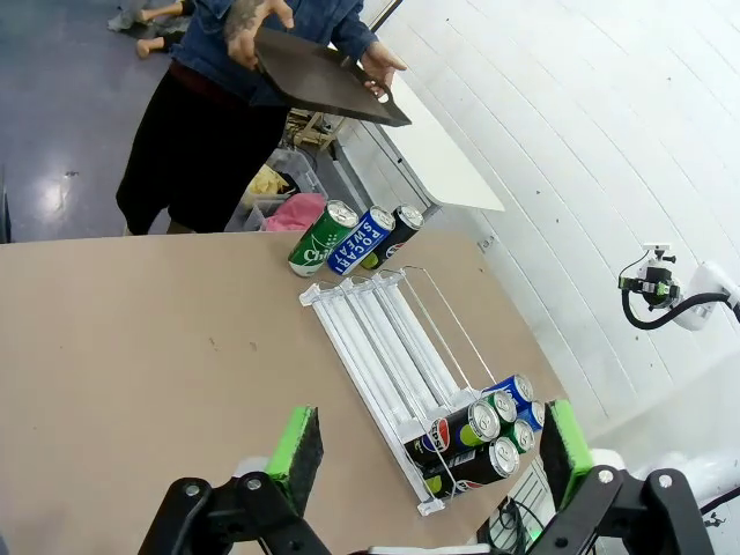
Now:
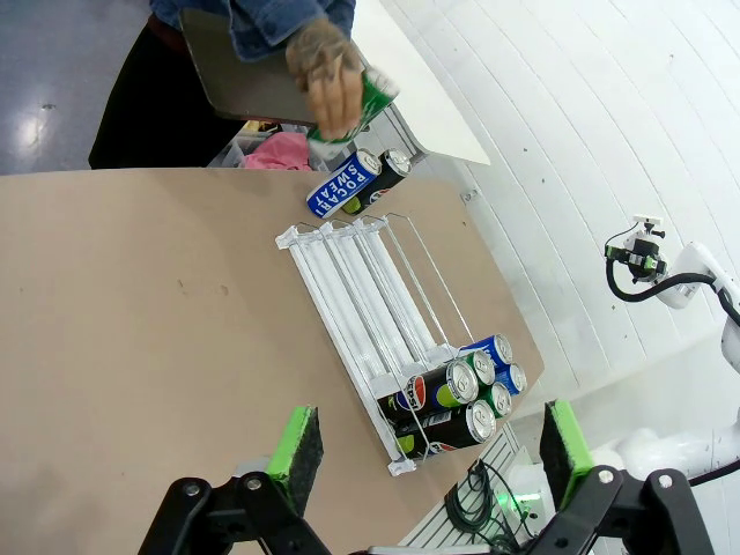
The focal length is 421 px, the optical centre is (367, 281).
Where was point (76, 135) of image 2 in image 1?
[100, 202]
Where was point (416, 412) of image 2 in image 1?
[442, 453]
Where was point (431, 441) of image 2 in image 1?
[458, 479]
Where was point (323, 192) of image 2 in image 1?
[341, 250]
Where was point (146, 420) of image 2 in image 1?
[183, 467]
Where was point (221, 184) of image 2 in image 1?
[245, 247]
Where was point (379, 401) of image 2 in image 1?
[406, 446]
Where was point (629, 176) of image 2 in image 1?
[640, 206]
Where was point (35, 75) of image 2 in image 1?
[55, 142]
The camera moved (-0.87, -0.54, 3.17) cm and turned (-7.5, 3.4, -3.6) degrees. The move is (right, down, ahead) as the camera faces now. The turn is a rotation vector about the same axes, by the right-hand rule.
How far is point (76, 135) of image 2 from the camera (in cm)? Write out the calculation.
In image 1: (100, 202)
Lens distortion: too large to triangulate
Depth ≈ 130.0 cm
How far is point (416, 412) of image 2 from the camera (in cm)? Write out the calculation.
In image 1: (442, 453)
Lens distortion: too large to triangulate
Depth ≈ 52.3 cm
